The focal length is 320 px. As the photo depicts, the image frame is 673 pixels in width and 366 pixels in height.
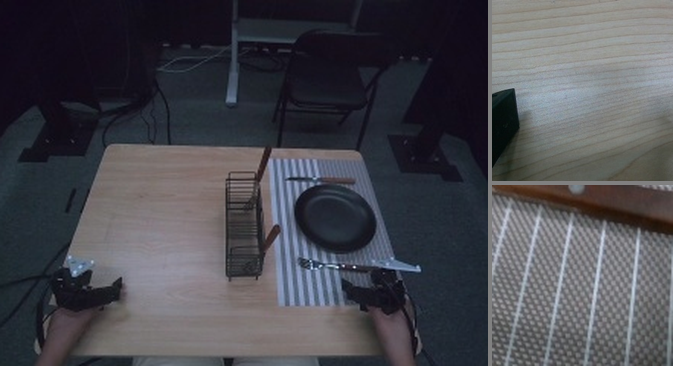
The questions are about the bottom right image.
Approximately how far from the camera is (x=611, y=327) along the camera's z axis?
115 millimetres

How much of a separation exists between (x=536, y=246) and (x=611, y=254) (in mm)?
28

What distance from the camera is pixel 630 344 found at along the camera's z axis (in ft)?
0.37

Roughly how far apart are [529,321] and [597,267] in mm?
31

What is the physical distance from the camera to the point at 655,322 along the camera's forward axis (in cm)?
11.7

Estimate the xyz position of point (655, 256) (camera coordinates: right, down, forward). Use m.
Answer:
(0.026, -0.007, 0.123)

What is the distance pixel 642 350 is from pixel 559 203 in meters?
0.06

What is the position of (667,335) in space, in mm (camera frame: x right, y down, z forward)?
(27, 20, 116)

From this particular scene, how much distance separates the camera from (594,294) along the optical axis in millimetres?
118

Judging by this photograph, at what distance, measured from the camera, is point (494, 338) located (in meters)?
0.11

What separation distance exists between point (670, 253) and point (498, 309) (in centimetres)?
6.6

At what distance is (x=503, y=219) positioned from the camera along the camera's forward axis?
124 mm

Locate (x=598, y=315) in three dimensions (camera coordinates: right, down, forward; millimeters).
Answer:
(5, 14, 116)

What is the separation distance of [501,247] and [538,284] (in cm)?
2.1

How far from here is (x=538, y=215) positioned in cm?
12.5

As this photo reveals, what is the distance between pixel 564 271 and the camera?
11.9cm

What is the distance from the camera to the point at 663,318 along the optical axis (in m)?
0.12
